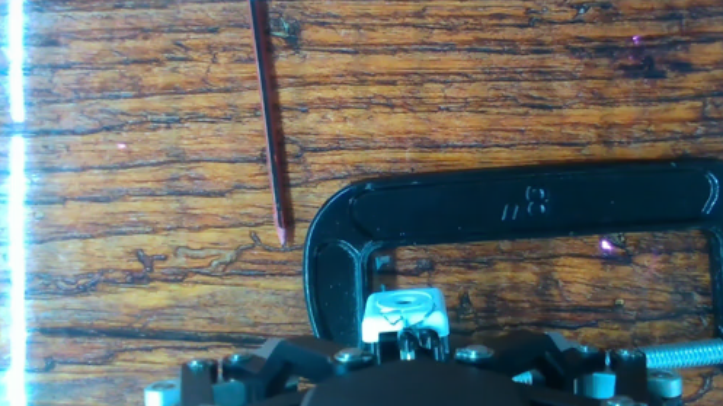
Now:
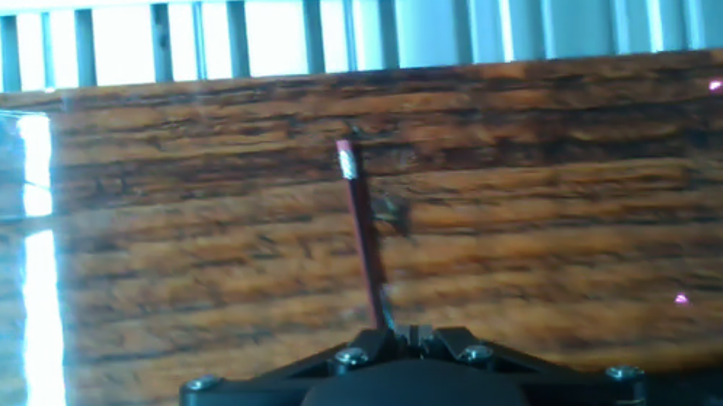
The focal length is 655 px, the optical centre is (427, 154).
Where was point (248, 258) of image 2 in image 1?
[164, 59]
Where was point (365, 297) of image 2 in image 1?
[258, 98]
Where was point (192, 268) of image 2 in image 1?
[119, 64]
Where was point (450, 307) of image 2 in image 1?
[327, 110]
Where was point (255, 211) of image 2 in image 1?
[172, 22]
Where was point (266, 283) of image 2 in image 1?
[178, 80]
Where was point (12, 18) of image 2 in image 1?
out of view
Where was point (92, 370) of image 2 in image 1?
[32, 140]
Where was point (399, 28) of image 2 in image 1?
out of view
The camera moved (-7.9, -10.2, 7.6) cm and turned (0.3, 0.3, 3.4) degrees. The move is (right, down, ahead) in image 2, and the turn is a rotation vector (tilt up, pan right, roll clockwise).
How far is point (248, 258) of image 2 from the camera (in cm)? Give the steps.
Match in image 1: (164, 59)
Lens distortion: small
With the camera's turn undone = (164, 59) rotated by (-0.3, -0.3, -3.4) degrees = (155, 78)
Parallax in y = 78 − 258 = -180 px
Pixels from centre = 78 − 154 = -76 px
Depth = (focal length × move down − pixels from centre × move ahead) ÷ parallax = (655 × (-10.2) − (-76) × 7.6) ÷ (-180) = (-6681 − (-577.6)) ÷ (-180) = -6103.4 ÷ (-180) = 33.9 cm
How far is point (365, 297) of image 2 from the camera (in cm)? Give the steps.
Match in image 1: (258, 98)
Lens distortion: small
With the camera's turn undone = (258, 98) rotated by (-0.3, -0.3, -3.4) degrees = (251, 112)
Parallax in y = 112 − 297 = -185 px
Pixels from centre = 112 − 154 = -42 px
Depth = (focal length × move down − pixels from centre × move ahead) ÷ parallax = (655 × (-10.2) − (-42) × 7.6) ÷ (-185) = (-6681 − (-319.2)) ÷ (-185) = -6361.8 ÷ (-185) = 34.4 cm
